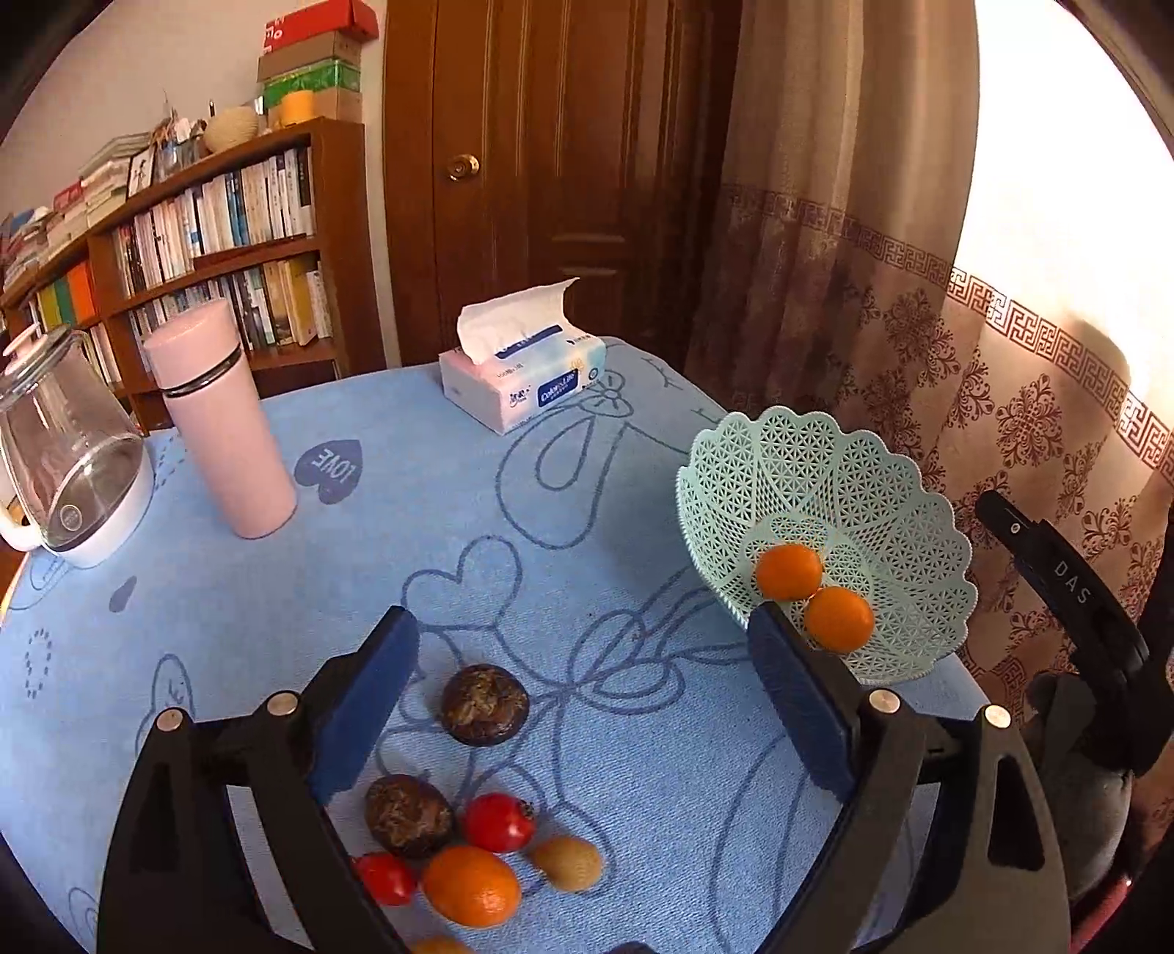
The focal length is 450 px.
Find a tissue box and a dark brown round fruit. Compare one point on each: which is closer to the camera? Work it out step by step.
Tissue box: pixel (524, 386), depth ~ 35.8 cm
Dark brown round fruit: pixel (484, 703), depth ~ 18.4 cm
Comparison: 18.4 < 35.8
Answer: dark brown round fruit
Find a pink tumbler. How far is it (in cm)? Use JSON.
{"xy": [220, 419], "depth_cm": 20.9}
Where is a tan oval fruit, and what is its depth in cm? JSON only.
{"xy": [566, 863], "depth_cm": 13.2}
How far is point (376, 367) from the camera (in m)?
1.080
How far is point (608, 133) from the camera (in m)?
0.829
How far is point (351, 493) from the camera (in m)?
0.305
